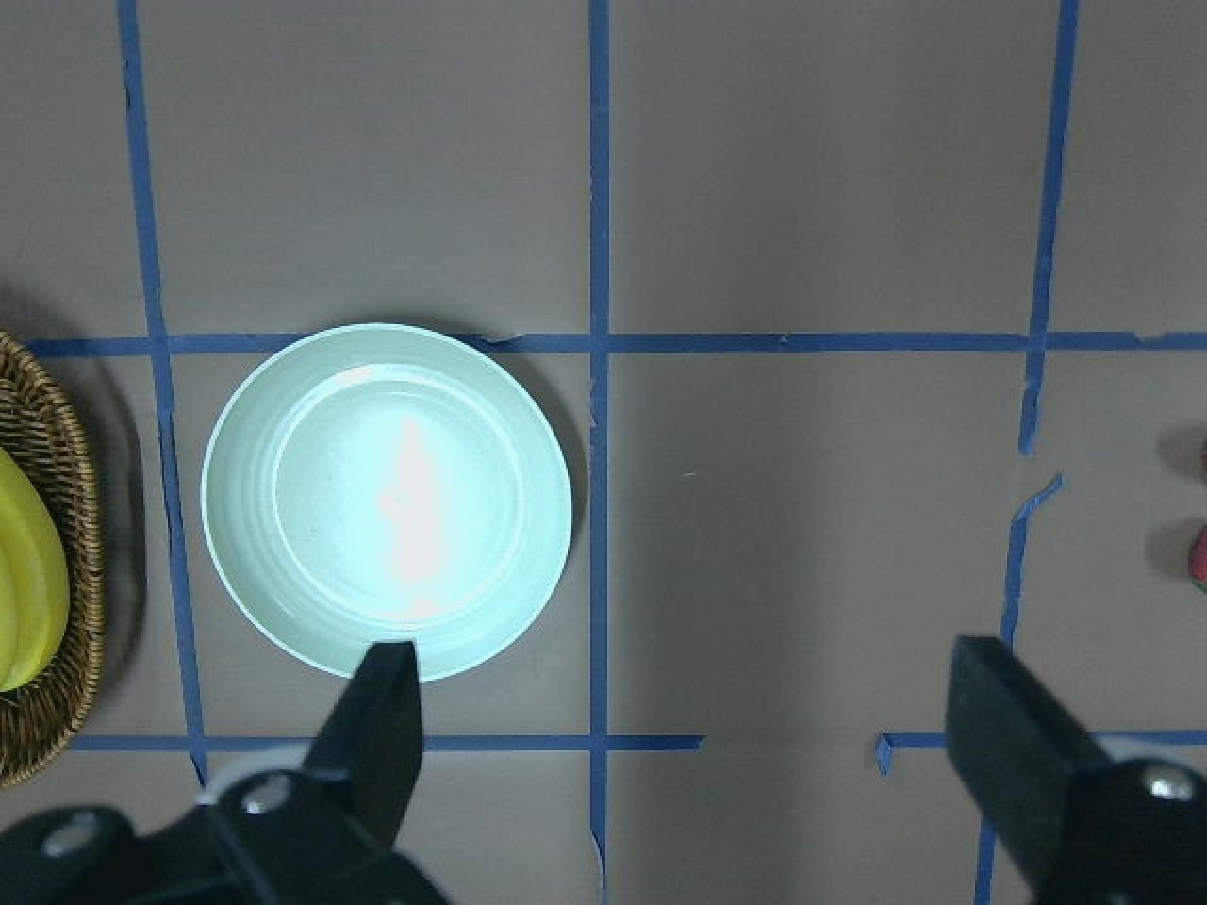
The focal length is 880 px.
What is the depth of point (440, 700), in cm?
51.3
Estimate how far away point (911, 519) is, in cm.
49.4
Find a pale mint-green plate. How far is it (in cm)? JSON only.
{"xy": [387, 485], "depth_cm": 48.1}
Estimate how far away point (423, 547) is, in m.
0.487
